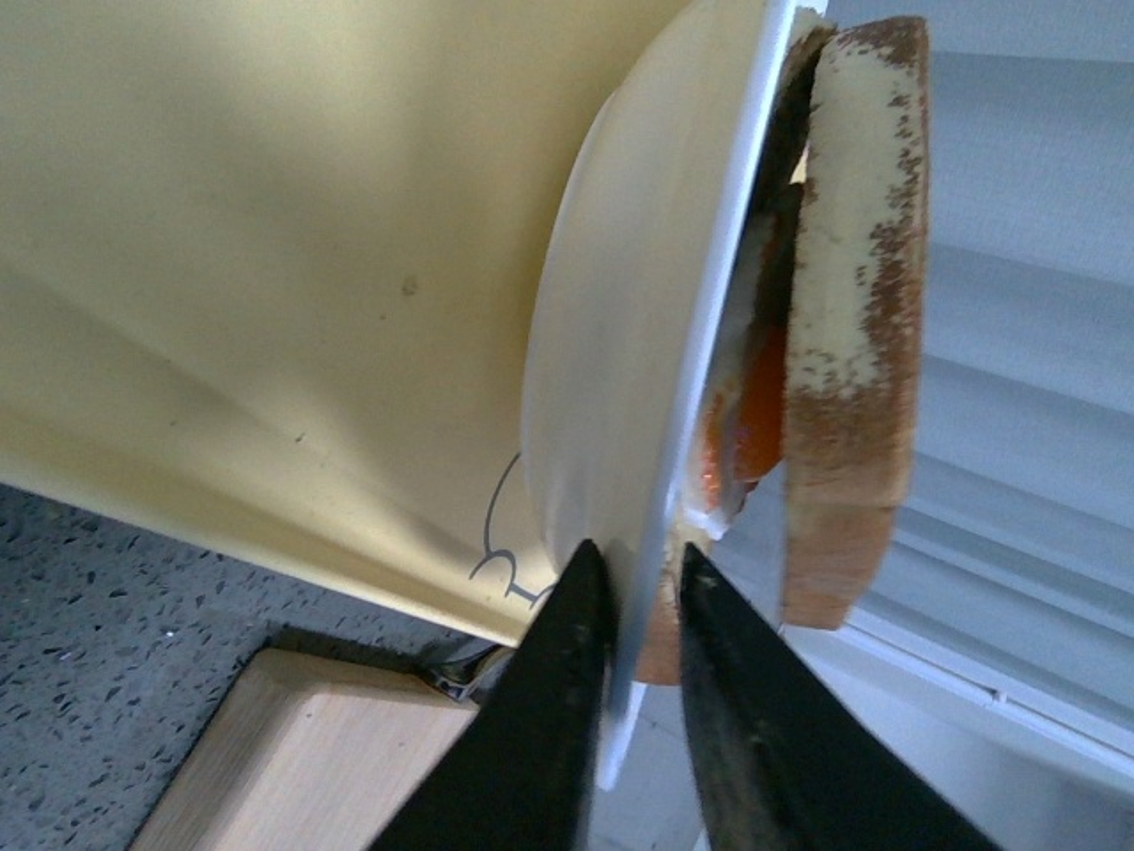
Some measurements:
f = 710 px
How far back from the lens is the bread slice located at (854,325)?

8.7 centimeters

